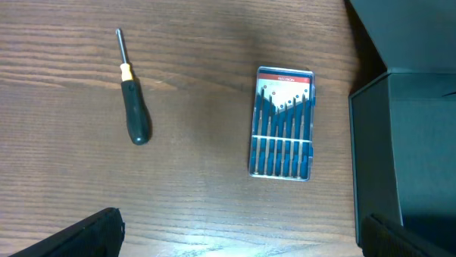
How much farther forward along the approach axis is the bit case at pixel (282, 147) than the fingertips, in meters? 0.182 m.
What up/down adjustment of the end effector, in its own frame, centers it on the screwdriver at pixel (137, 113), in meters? 0.026 m down.
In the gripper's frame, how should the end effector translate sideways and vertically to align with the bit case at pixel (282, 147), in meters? 0.044 m right / 0.065 m down.
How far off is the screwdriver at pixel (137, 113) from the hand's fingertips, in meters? 0.226 m.
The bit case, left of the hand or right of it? Right.
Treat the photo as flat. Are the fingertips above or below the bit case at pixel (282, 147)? Below.
